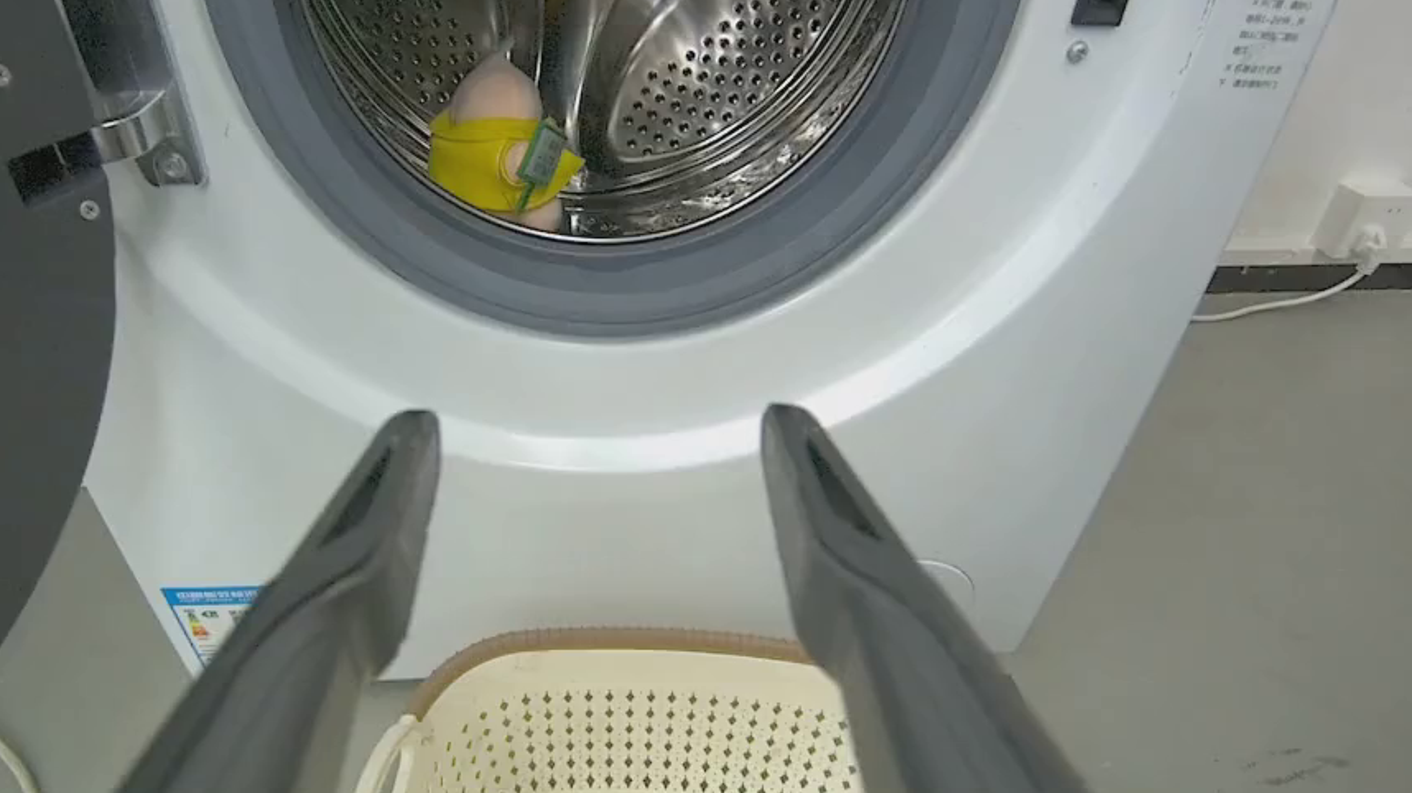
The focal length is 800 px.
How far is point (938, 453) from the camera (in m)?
0.469
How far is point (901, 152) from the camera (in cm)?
37.8
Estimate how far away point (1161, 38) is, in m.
0.344
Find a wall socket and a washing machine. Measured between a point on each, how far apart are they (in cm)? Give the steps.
Wall socket: at (1370, 203), depth ≈ 96.2 cm
Washing machine: at (23, 239), depth ≈ 29.3 cm
Difference in the image plane ≈ 118.0 cm
Depth difference = 96.2 - 29.3 = 66.9 cm
Straight-line distance = √(difference in the image plane² + depth difference²) = √(118.0² + 66.9²) = 135.6 cm
